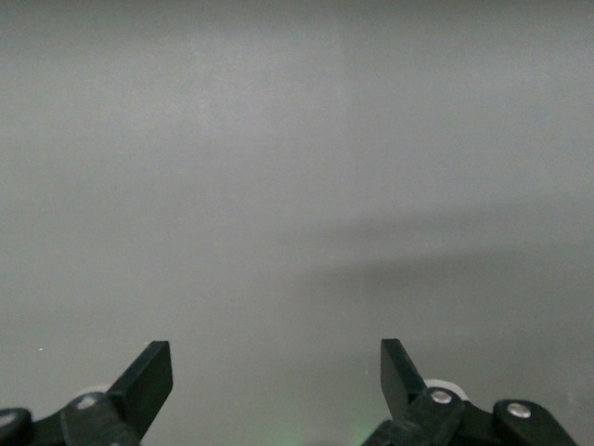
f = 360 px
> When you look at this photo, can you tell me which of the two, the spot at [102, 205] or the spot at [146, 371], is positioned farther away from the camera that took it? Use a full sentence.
Of the two, the spot at [102, 205] and the spot at [146, 371], the farther is the spot at [102, 205].
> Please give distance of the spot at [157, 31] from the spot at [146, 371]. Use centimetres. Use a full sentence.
The spot at [157, 31] and the spot at [146, 371] sit about 52.9 cm from each other.
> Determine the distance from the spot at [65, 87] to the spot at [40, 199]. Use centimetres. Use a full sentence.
The segment joining the spot at [65, 87] and the spot at [40, 199] has a length of 17.9 cm.
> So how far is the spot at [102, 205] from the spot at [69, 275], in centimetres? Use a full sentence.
The 3D distance between the spot at [102, 205] and the spot at [69, 275] comes to 13.7 cm.
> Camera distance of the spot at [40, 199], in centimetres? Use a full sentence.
In this image, the depth of the spot at [40, 199] is roughly 56.7 cm.
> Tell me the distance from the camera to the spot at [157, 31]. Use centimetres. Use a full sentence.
Looking through the camera, the spot at [157, 31] is about 51.1 cm away.
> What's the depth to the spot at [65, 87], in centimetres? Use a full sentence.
The spot at [65, 87] appears at a camera distance of 52.9 cm.
